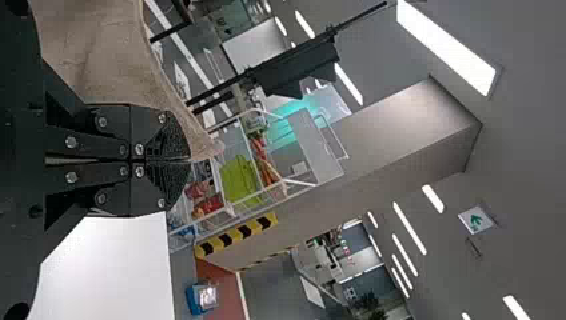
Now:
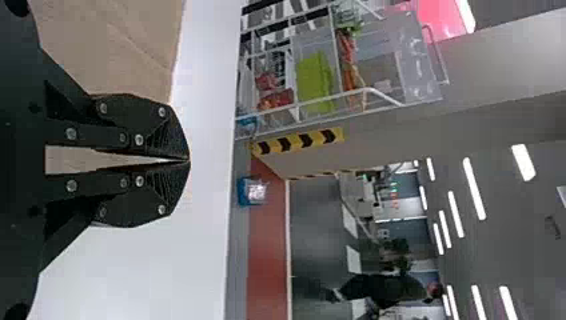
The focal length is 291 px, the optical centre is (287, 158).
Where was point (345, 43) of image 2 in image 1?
[257, 144]
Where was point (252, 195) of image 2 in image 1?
[204, 301]
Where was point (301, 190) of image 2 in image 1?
[253, 276]
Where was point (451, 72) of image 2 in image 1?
[348, 148]
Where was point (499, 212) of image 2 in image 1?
[435, 244]
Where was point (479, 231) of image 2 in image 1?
[427, 266]
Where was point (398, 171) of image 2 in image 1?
[345, 226]
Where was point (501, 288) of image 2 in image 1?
[463, 315]
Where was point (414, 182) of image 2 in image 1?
[362, 232]
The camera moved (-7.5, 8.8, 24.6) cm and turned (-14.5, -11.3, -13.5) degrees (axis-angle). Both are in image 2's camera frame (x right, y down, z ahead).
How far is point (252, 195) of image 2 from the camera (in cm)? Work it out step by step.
Match in image 1: (204, 301)
Lens distortion: small
With the camera's turn undone = (204, 301) rotated by (14.5, 11.3, 13.5) degrees = (248, 201)
Shift in y = 201 - 195 = 6 px, too small to triangulate
Depth by eye ≈ 220.8 cm
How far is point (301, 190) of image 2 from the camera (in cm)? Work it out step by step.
Match in image 1: (253, 276)
Lens distortion: small
With the camera's turn undone = (253, 276) rotated by (14.5, 11.3, 13.5) degrees = (294, 193)
Shift in x = 294 - 301 = -7 px, too small to triangulate
Depth by eye ≈ 383.6 cm
